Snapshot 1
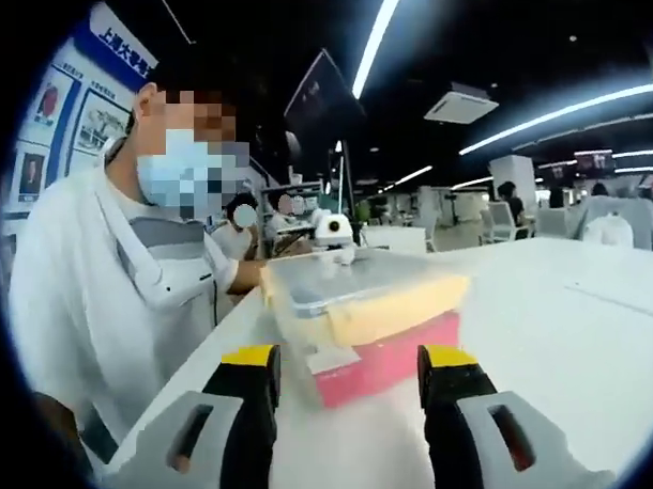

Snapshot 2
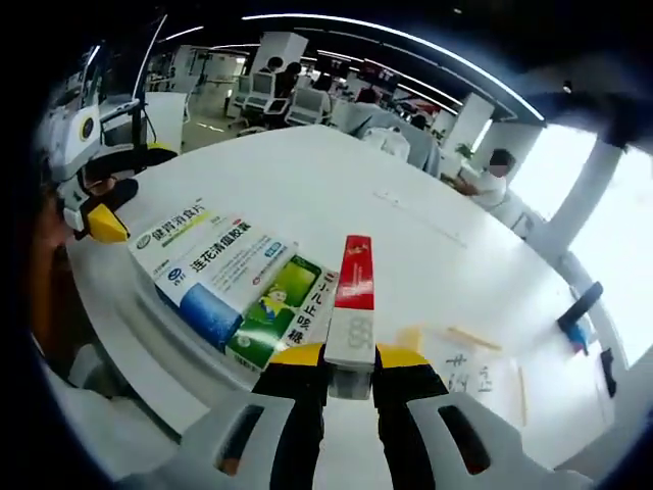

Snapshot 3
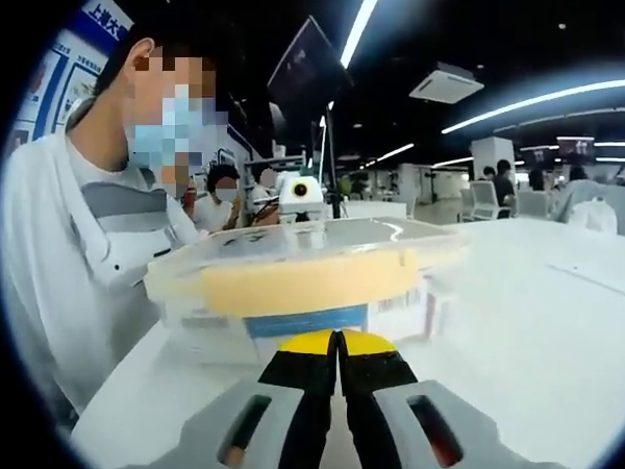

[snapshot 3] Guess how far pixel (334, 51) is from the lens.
57.7 cm.

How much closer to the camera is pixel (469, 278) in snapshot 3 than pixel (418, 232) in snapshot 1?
179.3 cm.

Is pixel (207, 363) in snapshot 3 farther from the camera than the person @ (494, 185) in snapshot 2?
Nope.

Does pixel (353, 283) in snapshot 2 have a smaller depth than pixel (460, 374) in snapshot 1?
Nope.

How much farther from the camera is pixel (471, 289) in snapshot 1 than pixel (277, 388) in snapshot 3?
26.9 cm.

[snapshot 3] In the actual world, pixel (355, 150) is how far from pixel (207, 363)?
506.1 cm.

